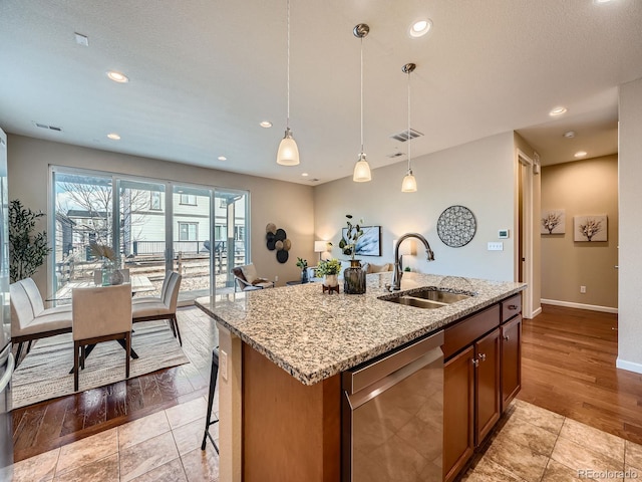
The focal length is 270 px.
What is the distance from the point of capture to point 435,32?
6.57ft

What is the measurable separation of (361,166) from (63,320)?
3261mm

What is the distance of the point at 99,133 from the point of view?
392 centimetres

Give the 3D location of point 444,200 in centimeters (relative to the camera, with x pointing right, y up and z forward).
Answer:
(214, 70, 462)

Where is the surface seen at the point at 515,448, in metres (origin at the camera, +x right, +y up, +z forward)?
(1.23, -1.31, 1.70)

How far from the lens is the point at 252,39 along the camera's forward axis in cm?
207

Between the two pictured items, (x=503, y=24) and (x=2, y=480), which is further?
(x=503, y=24)

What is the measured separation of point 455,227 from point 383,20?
3.43m

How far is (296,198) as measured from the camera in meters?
7.29

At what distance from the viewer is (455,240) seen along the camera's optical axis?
14.7ft

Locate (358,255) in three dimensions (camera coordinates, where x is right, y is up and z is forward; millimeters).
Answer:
(892, -345, 6352)

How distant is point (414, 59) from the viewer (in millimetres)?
2305

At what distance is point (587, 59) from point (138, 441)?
456 cm

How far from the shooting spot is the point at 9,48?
2145mm

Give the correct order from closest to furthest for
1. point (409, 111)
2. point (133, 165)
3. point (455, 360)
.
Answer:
point (455, 360)
point (409, 111)
point (133, 165)

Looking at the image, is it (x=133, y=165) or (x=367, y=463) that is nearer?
(x=367, y=463)

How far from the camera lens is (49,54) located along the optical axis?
87.7 inches

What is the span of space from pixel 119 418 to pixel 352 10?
338 centimetres

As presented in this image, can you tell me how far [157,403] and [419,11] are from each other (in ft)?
11.7

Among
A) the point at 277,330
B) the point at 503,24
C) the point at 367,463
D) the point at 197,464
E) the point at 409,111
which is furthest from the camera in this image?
the point at 409,111

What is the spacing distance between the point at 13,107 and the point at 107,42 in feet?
7.29

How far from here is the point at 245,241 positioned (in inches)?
254

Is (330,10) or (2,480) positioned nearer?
(2,480)
